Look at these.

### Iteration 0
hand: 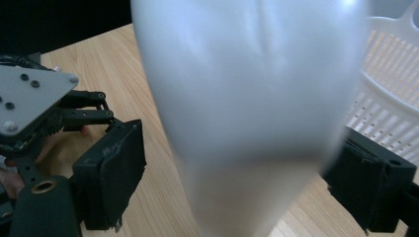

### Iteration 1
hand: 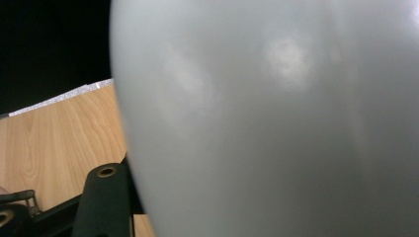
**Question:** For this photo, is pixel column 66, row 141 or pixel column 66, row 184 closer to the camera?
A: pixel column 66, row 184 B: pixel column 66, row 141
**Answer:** A

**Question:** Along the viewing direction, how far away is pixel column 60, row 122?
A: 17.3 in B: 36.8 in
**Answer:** A

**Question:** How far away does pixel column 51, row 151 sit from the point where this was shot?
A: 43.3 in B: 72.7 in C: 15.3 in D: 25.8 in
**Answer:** C

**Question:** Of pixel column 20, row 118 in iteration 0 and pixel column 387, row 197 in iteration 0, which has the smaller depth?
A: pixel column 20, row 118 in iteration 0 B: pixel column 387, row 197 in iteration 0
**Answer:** B

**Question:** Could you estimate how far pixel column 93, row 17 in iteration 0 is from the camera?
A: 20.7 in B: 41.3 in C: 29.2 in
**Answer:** B

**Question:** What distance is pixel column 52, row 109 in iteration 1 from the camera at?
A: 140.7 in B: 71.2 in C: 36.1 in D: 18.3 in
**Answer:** D

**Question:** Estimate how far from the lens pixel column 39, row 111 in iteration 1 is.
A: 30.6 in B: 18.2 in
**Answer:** B

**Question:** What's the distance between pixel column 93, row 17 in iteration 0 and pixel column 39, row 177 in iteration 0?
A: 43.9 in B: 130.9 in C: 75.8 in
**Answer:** A

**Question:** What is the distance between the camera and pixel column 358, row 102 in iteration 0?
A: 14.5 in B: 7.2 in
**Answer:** B

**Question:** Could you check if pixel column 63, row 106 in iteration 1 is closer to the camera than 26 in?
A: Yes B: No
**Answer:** A

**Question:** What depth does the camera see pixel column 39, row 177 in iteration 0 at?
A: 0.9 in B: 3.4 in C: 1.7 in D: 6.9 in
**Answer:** D

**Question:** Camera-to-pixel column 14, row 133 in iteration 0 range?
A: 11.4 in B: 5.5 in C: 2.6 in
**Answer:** B

